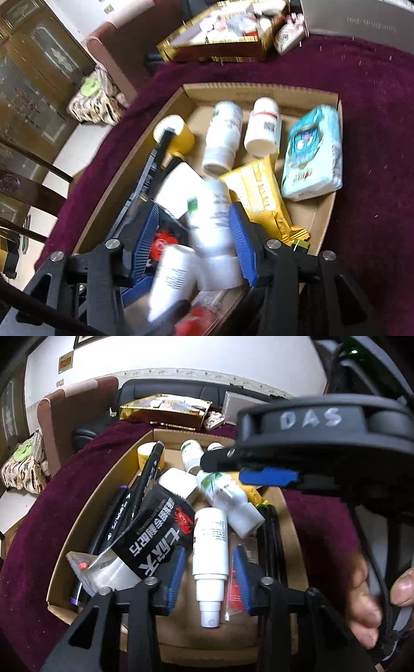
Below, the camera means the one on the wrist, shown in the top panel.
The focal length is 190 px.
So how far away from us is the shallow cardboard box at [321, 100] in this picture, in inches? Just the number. 6.3
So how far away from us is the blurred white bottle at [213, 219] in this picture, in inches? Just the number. 4.8
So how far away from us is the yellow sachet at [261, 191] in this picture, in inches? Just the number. 5.6
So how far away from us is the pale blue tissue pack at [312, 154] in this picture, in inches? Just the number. 5.2
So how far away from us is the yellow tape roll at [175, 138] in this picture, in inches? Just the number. 8.1
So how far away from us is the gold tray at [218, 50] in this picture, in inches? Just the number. 11.5
